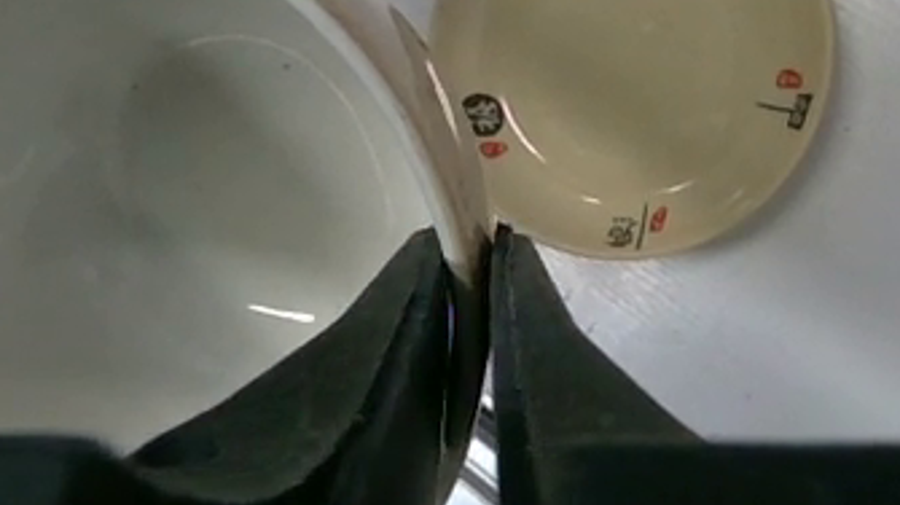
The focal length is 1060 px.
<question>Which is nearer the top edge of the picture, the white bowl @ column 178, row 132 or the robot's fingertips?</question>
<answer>the white bowl @ column 178, row 132</answer>
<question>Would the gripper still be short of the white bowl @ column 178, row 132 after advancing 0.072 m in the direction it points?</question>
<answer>nope</answer>
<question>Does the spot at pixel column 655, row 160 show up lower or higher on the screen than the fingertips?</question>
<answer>higher</answer>
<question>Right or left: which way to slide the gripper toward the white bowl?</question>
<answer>left</answer>
